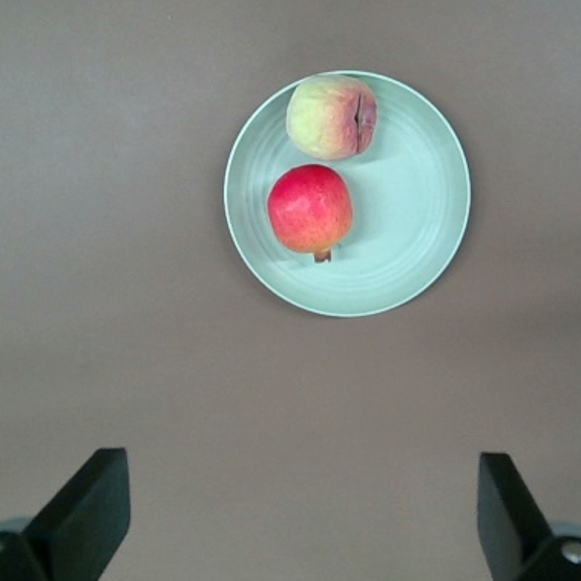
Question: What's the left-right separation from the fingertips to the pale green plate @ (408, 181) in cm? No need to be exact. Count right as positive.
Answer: +7

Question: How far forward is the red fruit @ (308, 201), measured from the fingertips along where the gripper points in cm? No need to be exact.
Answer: 33

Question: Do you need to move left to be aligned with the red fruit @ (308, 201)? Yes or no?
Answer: yes

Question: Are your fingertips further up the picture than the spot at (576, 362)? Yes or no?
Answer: no

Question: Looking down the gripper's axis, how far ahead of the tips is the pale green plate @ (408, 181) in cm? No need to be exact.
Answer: 41

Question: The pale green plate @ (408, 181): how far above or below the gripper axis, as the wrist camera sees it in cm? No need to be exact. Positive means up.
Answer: +8

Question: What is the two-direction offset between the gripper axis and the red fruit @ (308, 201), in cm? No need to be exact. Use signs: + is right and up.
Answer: (-2, +6)

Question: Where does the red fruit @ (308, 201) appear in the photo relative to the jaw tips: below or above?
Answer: above

